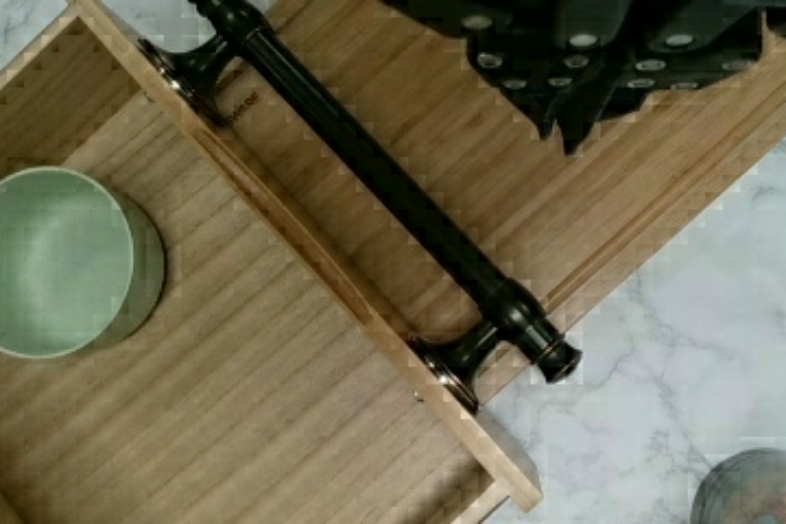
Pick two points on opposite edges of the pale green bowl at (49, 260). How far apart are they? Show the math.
Real size ≈ 11.4 cm
Opposite edges: (60, 167), (60, 356)
Size in the image = 356 - 167 = 189 px
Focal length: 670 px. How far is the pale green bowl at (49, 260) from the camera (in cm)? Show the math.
Distance from the camera = focal length × real size / size in the image = 670 × 11.4 / 189 = 40.4 cm
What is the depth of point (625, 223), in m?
0.43
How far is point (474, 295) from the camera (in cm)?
36.5
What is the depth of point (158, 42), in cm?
48.2
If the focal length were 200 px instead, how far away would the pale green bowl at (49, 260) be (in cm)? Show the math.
Distance from the camera = focal length × real size / size in the image = 200 × 11.4 / 189 = 12.1 cm
